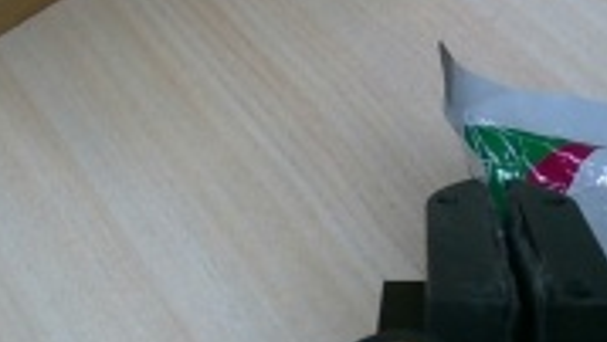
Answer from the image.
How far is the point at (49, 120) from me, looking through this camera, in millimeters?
About 159 millimeters from the camera.

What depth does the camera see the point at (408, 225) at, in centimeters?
13.1 centimeters.

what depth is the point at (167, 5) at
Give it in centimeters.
It's roughly 16.6 centimeters from the lens.

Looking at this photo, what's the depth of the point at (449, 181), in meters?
That's 0.129 meters.

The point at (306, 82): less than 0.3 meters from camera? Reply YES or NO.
YES

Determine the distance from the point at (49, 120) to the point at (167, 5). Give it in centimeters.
~3.4 centimeters

